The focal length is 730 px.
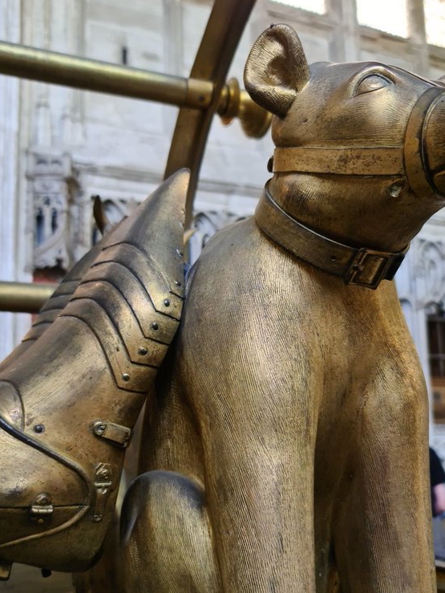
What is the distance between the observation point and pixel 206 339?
0.63 meters

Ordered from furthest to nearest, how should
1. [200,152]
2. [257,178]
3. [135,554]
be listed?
[257,178], [200,152], [135,554]

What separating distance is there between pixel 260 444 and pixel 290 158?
25 cm

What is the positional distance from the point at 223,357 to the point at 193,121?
0.61m

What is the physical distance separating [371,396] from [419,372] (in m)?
0.06

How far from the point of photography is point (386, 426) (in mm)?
648

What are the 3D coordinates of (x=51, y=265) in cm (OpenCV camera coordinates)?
(-73, -13, 313)

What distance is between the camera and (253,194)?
3744 millimetres

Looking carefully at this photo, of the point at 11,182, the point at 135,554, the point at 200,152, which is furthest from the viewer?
the point at 11,182

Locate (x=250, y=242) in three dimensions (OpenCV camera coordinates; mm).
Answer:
(26, -49, 665)

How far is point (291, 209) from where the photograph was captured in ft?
2.10

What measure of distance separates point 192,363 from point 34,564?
0.22 meters

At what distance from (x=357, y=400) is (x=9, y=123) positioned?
272cm

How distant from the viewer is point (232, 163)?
3815 mm

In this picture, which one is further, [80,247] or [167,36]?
[167,36]

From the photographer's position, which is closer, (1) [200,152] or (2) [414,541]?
(2) [414,541]

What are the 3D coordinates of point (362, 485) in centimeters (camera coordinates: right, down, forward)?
(13, 17, 65)

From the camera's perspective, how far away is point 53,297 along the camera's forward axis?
828mm

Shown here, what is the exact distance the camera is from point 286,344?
596mm

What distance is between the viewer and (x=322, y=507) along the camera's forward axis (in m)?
0.67

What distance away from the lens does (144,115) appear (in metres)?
3.62

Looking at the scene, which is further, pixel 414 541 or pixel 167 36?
pixel 167 36

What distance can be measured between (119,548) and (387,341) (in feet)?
1.09
